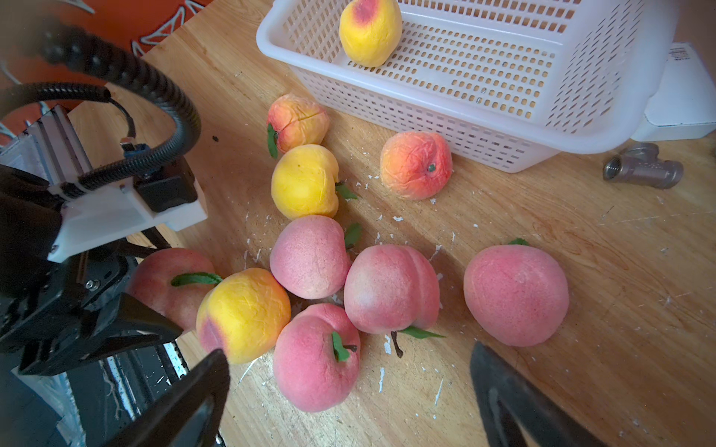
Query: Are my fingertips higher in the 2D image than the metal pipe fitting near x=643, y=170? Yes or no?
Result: No.
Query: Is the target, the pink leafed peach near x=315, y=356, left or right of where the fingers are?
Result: Left.
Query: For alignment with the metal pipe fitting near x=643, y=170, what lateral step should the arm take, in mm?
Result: Right: 277 millimetres.
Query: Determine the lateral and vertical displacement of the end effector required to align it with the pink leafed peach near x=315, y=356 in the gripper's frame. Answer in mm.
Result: Left: 27 millimetres and down: 79 millimetres.
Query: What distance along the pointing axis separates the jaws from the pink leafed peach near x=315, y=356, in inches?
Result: 2.4 inches.
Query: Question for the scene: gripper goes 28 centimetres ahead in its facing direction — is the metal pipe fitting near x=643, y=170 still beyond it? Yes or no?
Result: No.
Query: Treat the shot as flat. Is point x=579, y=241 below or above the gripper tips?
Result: Above.
